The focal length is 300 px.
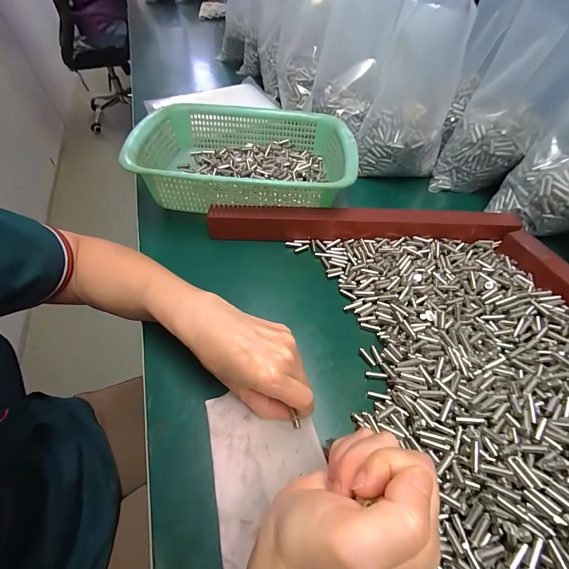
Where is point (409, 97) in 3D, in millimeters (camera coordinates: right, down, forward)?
(194, -289, 456)

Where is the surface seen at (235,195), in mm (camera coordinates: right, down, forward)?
(-61, -112, 371)

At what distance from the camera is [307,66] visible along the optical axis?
58.2 cm

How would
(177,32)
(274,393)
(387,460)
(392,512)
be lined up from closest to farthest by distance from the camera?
(392,512) < (387,460) < (274,393) < (177,32)

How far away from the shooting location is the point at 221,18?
108.3cm

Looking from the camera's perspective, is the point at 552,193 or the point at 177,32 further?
the point at 177,32

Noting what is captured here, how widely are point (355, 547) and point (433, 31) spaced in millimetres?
508

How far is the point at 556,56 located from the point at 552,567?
1.615ft

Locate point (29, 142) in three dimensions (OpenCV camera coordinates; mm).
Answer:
(-1418, -791, 1646)

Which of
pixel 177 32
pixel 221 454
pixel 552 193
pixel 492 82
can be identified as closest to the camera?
pixel 221 454

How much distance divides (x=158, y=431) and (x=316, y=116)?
48.7 cm

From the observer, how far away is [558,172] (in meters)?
0.36

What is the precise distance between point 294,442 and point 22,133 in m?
2.20

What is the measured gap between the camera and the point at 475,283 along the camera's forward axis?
1.084ft

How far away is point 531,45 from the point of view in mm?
356

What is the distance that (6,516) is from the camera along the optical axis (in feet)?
0.66

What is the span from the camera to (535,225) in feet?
1.29

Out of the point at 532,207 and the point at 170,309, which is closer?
the point at 170,309

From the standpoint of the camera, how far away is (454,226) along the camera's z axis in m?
0.38

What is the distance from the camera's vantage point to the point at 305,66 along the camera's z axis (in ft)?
1.91

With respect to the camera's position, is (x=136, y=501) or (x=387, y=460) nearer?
(x=387, y=460)

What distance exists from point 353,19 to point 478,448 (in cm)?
62.3

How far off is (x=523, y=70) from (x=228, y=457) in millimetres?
550
